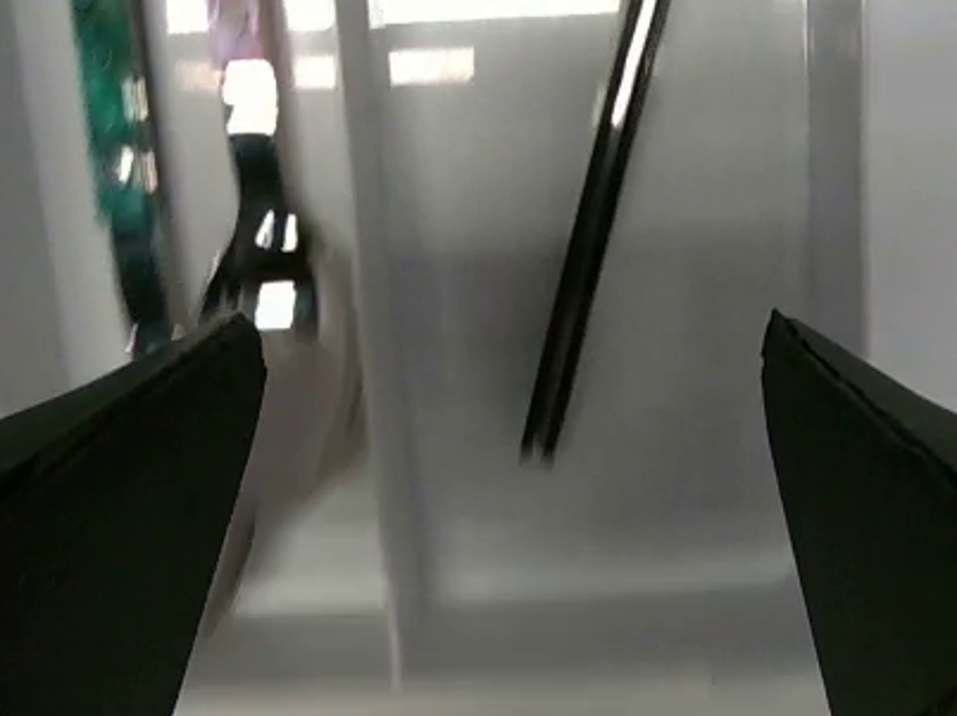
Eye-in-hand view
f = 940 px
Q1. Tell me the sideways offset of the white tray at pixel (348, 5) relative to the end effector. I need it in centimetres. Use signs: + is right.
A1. -3.9

